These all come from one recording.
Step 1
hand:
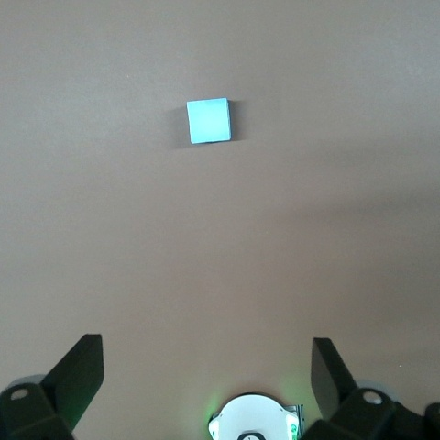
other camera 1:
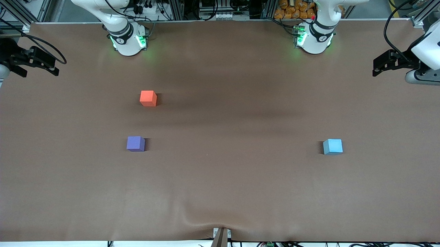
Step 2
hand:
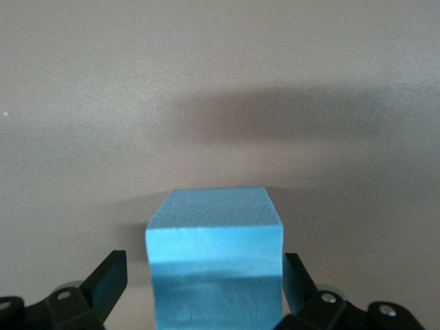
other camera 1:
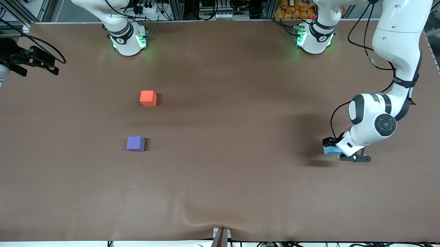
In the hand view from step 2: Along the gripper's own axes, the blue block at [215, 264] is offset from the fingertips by 0.007 m to the right, 0.027 m up and 0.052 m back.
